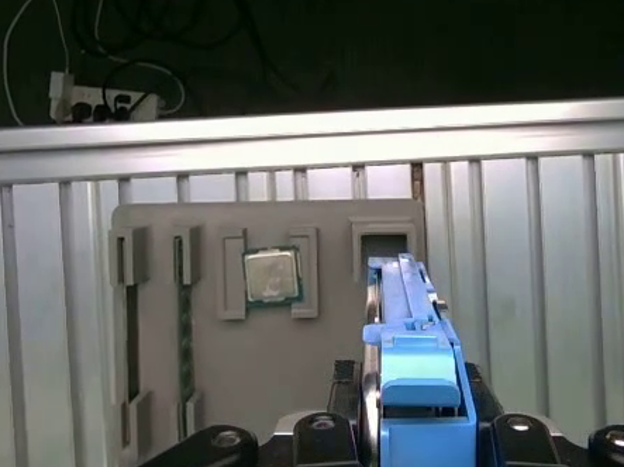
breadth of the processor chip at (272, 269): 3.5 centimetres.
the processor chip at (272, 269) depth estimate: 35.8 centimetres.
